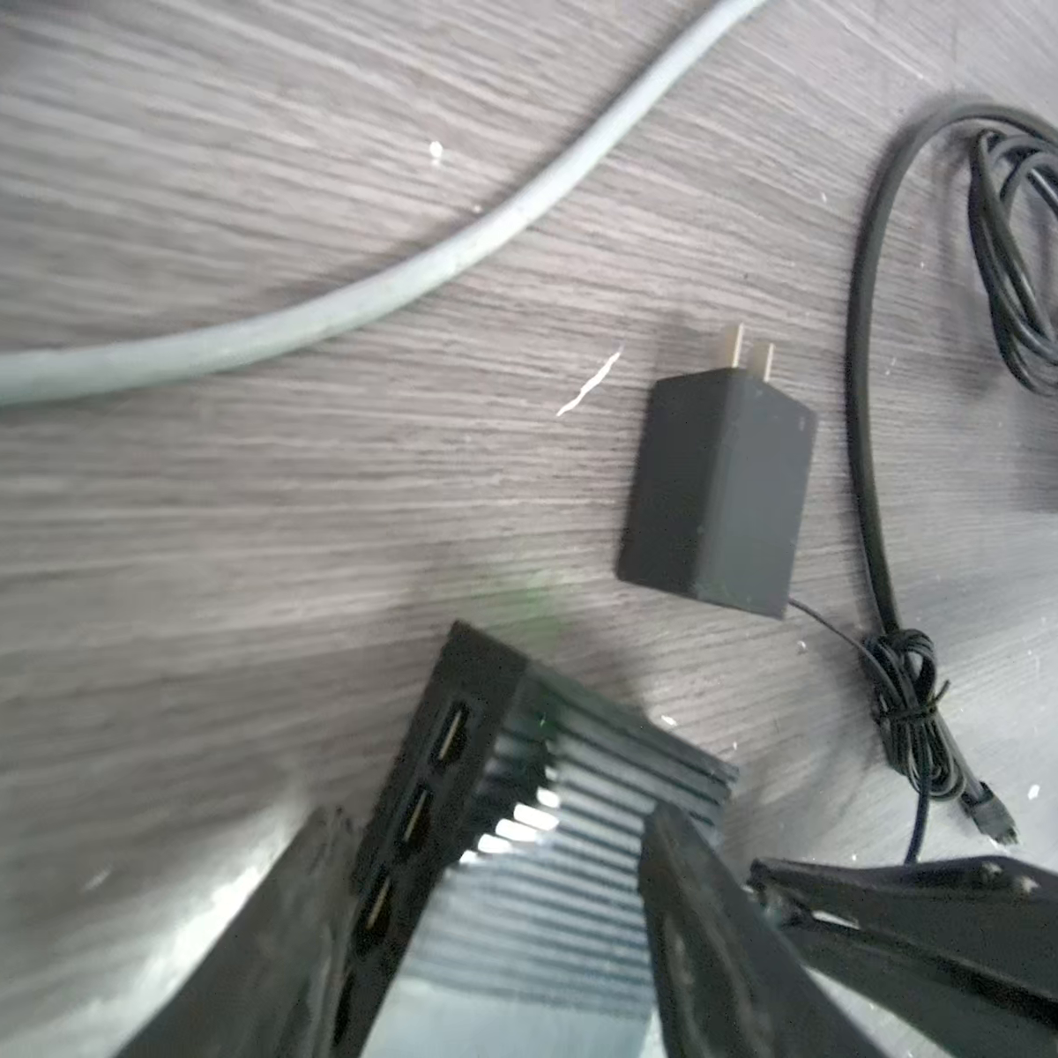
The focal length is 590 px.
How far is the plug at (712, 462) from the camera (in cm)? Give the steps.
True span ≈ 3.9 cm
Edges: (639, 449), (806, 480)
Apparent span = √((806 - 639)² + (480 - 449)²) = 170 px
Distance = focal length × true span / apparent span = 590 × 3.9 / 170 = 13.5 cm
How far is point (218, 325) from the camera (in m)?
0.099
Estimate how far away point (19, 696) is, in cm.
8.7
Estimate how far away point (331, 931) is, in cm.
8.7
